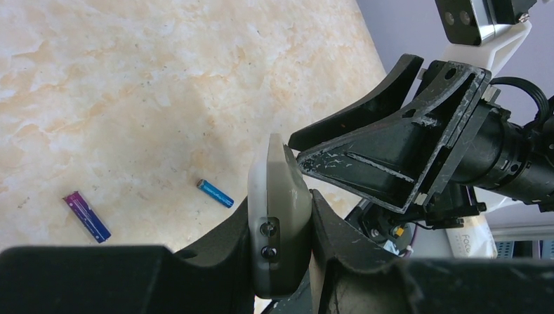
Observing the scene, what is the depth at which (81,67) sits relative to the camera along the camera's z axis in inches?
10.27

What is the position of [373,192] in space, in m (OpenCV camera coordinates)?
(0.067, 0.025, 0.208)

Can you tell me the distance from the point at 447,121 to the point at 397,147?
33mm

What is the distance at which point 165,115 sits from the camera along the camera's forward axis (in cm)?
30.3

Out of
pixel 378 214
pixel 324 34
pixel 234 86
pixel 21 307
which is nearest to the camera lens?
pixel 21 307

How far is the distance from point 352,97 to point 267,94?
22.4cm

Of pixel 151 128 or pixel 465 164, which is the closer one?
pixel 465 164

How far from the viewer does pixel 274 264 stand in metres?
0.098

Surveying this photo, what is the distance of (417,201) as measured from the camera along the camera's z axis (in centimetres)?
20.5

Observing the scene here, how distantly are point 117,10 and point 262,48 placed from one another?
0.613 ft

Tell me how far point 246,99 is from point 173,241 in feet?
0.623

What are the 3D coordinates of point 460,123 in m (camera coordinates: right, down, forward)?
(0.111, -0.020, 0.178)

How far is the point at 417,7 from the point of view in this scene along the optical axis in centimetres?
65.3

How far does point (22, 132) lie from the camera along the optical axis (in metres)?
0.223

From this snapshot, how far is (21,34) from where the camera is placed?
23.7 centimetres

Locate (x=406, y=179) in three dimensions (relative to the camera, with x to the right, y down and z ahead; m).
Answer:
(0.086, 0.015, 0.198)

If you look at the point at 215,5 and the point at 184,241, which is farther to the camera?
the point at 215,5

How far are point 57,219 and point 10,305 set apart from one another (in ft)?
0.788

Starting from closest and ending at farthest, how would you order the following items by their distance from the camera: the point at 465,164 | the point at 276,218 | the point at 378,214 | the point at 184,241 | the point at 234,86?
1. the point at 276,218
2. the point at 465,164
3. the point at 184,241
4. the point at 234,86
5. the point at 378,214

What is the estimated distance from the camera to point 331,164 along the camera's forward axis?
20.3cm

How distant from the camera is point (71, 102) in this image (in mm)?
249

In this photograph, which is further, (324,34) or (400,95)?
(324,34)

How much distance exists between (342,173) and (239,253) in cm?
14.1
